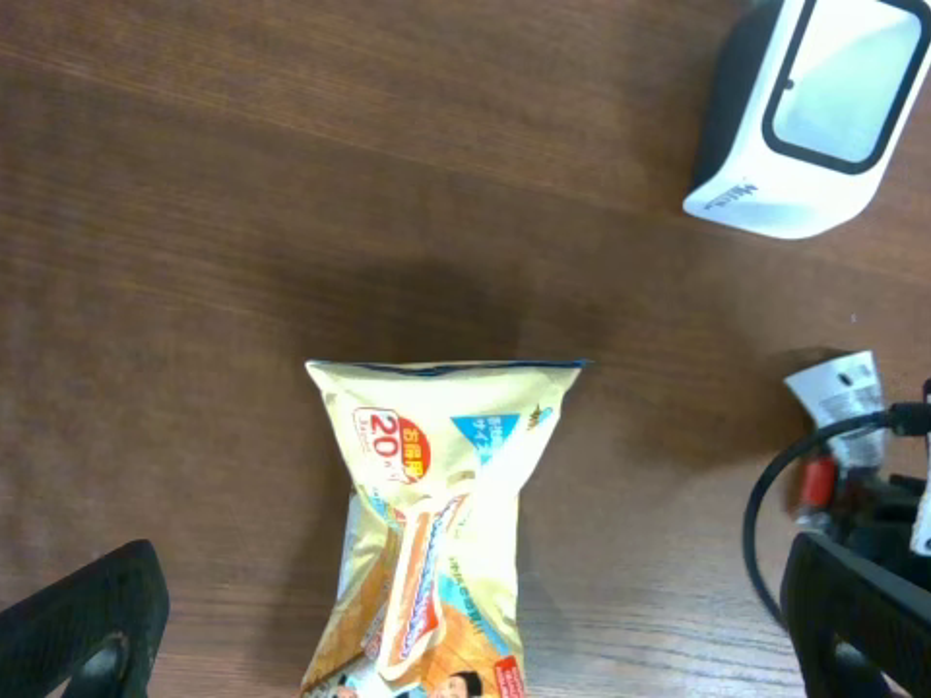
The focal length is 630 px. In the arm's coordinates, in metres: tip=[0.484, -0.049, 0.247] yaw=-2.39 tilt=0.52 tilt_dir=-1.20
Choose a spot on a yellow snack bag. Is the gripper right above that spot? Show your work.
Yellow snack bag: pixel (445, 425)
Spot straight below the gripper: (389, 437)
Gap right in the image ≈ 0.025 m
Gap up in the image ≈ 0.004 m
Image right, in the arm's axes = (cos(yaw), sin(yaw)) = (cos(-2.39), sin(-2.39)) = (-0.731, -0.683)
Image up, in the arm's axes = (-sin(yaw), cos(yaw)) = (0.683, -0.731)
Move = gap right × image right + gap up × image up = 0.025 × (-0.731, -0.683) + 0.004 × (0.683, -0.731) = (-0.016, -0.020) m
Goal = tip + move = (0.484, -0.049) + (-0.016, -0.020) = (0.468, -0.069) m
Distance to move = √((-0.016)² + (-0.020)²) = 0.026 m
Lined up (within 0.02 m)? 0.026 ≥ 0.02, so no
